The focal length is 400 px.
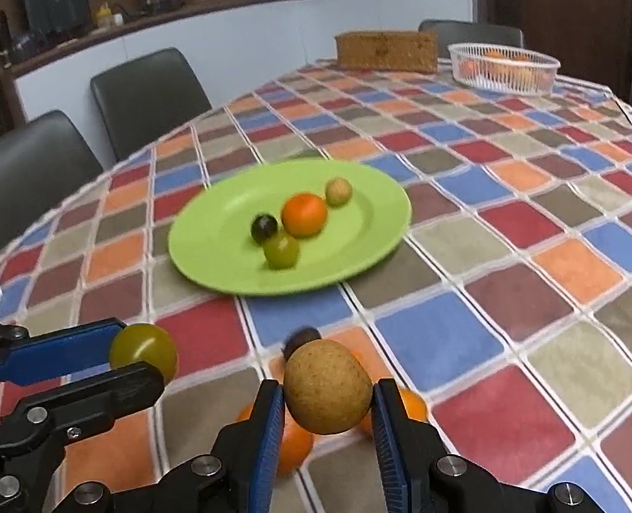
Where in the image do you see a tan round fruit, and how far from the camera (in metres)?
(328,387), 0.109 metres

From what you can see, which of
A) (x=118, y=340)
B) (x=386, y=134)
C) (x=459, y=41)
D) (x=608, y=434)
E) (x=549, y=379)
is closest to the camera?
(x=118, y=340)

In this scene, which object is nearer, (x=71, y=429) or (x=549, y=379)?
(x=71, y=429)

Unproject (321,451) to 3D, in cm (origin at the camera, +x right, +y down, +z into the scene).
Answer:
(0.3, 10.4, 19.5)

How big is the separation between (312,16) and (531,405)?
2.154 meters

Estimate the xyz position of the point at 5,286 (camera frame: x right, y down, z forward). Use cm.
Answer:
(-36.9, 2.8, 36.8)

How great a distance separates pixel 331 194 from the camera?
37.6 centimetres

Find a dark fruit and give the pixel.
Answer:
[304,337]

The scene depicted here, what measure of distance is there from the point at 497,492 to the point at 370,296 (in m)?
0.223

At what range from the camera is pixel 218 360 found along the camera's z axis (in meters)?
0.254

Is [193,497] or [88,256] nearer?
[193,497]

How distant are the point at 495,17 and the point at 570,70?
0.532 m

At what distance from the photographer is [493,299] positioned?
269 mm

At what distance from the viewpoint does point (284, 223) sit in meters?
0.340

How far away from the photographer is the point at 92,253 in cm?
38.9

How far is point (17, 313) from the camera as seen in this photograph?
0.322 metres

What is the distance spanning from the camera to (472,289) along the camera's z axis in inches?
11.04

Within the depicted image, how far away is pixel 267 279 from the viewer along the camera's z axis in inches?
11.53

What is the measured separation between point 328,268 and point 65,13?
152.5cm
